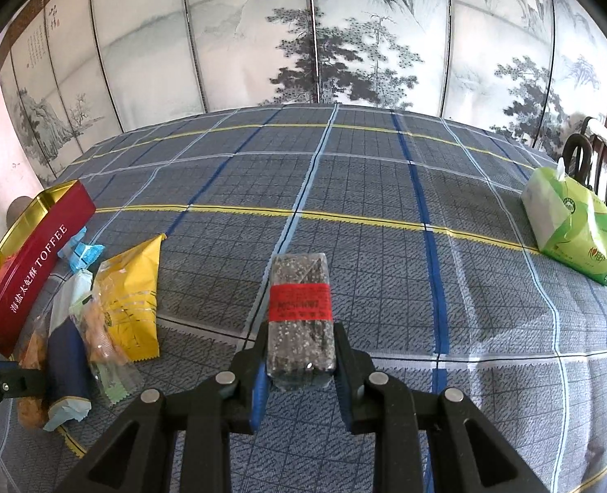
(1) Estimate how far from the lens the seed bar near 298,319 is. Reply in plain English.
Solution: 96 mm.
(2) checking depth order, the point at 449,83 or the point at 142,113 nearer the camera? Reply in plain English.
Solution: The nearer one is the point at 449,83.
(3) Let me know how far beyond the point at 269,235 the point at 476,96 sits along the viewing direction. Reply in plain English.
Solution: 502 mm more distance.
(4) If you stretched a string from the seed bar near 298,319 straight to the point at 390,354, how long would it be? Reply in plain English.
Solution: Close to 56 mm.
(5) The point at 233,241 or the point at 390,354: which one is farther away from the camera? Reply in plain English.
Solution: The point at 233,241 is the more distant one.
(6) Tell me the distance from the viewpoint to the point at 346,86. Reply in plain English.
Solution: About 772 mm.
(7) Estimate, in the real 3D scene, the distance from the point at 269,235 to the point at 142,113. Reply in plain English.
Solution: About 1212 mm apart.
